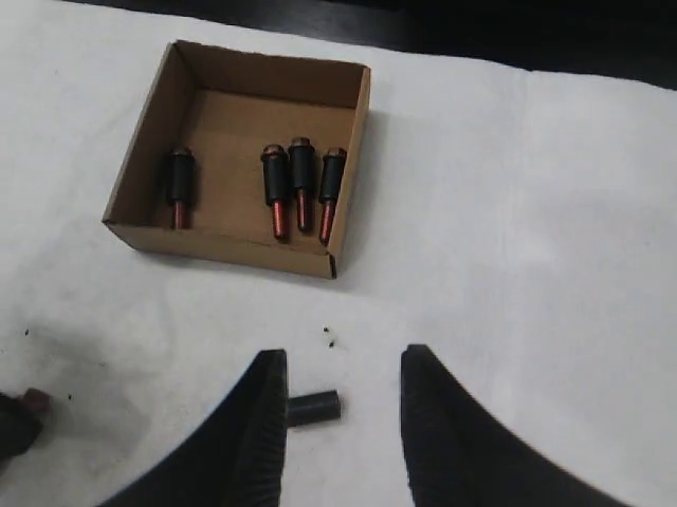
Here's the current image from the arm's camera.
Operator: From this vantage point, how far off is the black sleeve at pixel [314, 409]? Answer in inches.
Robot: ~12.4 inches
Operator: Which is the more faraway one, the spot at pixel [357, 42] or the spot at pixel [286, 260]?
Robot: The spot at pixel [357, 42]
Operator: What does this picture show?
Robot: A dark two-fingered gripper is over a white surface near a black cylindrical piece, with an open brown box beyond it holding four black and copper-coloured bolt-like parts.
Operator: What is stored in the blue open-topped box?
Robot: The open-topped box is brown rather than blue, and it holds black and copper-coloured bolt-like parts.
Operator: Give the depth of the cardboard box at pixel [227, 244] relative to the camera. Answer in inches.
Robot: ~12.7 inches
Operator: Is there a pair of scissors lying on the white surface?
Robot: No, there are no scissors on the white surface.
